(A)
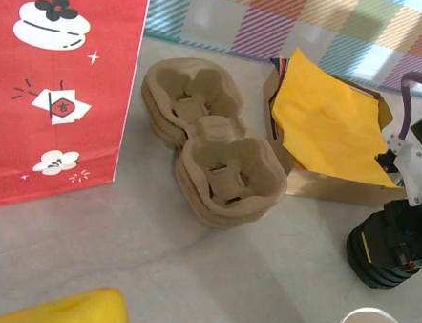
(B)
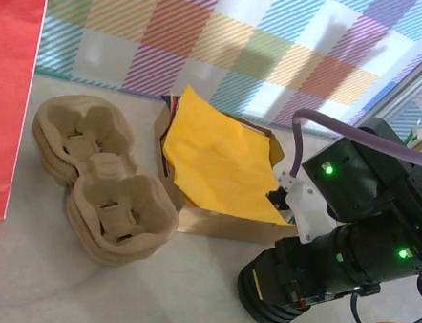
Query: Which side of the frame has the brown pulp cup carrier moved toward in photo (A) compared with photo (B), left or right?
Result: right
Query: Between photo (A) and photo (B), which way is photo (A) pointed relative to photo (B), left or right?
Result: left
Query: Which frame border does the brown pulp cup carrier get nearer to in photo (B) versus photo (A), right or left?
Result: left
